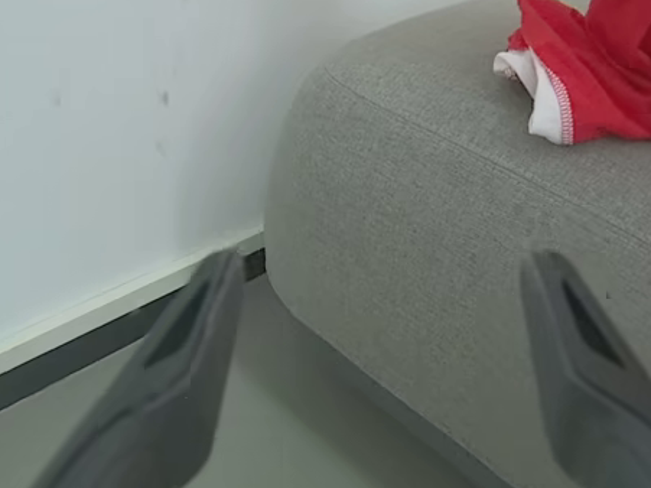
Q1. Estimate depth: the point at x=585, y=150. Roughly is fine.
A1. 43 cm

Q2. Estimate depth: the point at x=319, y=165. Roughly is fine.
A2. 53 cm

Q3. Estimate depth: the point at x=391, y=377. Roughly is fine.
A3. 54 cm

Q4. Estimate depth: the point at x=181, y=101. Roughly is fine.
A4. 62 cm

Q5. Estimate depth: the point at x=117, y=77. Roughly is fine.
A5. 57 cm

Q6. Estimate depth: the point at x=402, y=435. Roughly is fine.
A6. 64 cm

